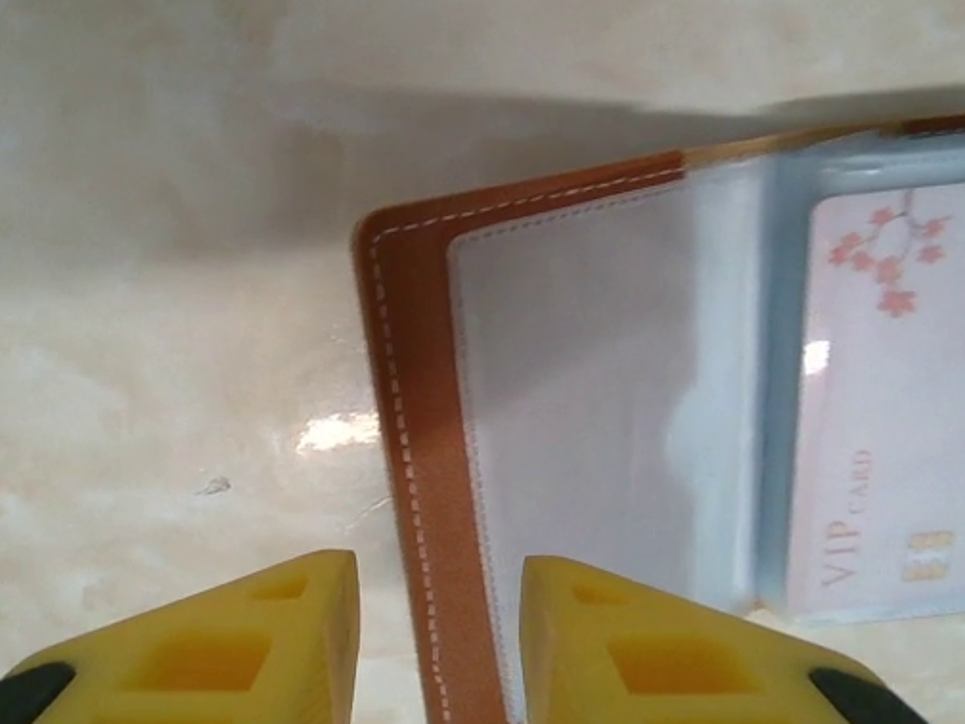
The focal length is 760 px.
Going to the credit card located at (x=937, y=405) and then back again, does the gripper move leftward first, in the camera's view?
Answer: no
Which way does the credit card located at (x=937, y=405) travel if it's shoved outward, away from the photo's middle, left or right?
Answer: right
